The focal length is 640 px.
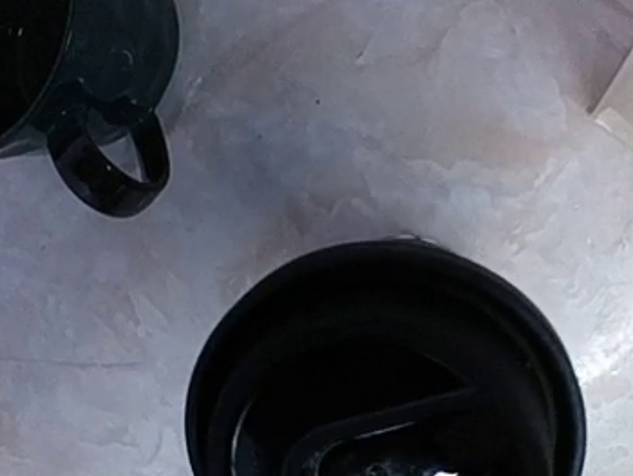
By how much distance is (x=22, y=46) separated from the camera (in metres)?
0.241

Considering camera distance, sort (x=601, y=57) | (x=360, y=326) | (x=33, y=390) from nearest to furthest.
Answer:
(x=360, y=326), (x=601, y=57), (x=33, y=390)

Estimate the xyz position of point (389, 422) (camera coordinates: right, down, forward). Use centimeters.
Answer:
(1.4, 3.5, 11.7)

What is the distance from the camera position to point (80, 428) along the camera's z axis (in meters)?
0.276

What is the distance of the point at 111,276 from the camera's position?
26.2cm

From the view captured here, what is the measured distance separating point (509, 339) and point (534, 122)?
12.6 centimetres

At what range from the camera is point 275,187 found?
0.242 m

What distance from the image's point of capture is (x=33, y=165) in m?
0.263

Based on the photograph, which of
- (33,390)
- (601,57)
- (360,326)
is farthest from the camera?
(33,390)

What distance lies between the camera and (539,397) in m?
0.117

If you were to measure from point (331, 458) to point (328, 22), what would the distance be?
165 mm

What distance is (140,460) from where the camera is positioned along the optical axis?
0.891 feet

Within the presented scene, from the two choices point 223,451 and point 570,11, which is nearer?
point 223,451

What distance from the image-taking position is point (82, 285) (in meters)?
0.265

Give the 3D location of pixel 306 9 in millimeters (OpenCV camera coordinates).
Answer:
(-4, -86, 231)

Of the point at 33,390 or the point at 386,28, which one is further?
the point at 33,390

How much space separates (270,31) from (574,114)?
0.386 ft

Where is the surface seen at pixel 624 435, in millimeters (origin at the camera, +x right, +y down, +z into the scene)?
(123, 80, 228)

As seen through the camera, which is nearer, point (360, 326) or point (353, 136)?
point (360, 326)

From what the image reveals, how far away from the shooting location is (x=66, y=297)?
10.54 inches

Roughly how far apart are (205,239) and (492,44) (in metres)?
0.133

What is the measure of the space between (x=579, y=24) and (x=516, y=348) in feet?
0.489

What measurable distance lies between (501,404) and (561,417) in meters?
0.016
